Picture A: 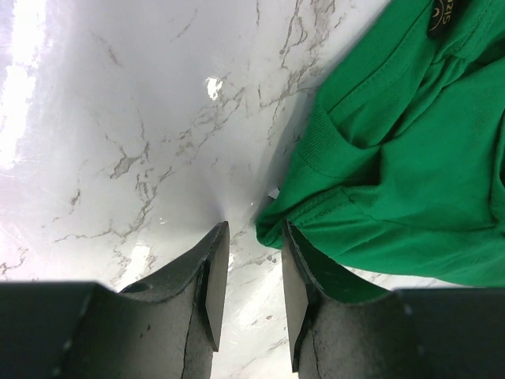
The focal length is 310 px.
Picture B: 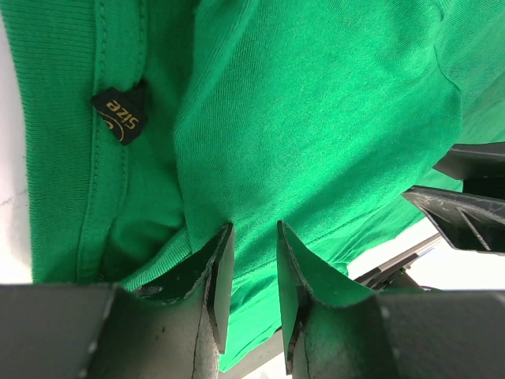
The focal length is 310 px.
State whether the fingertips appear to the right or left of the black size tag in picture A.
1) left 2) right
1)
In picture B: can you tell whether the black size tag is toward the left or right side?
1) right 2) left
2)
